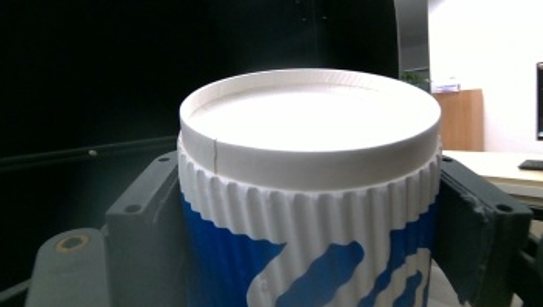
Work out how far the surface at (449, 96) is from the surface at (397, 295). Give it in meters. Answer: That's roughly 4.96 meters.
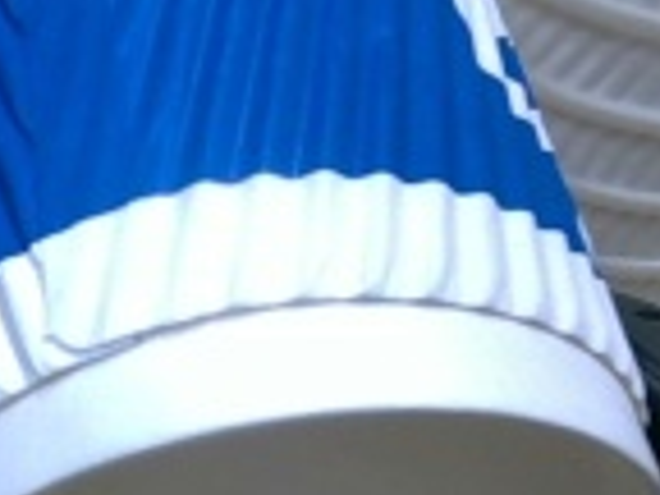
Work out how far the surface at (602, 483) is from the surface at (181, 66). Give it in meters. Answer: That's roughly 0.04 meters.
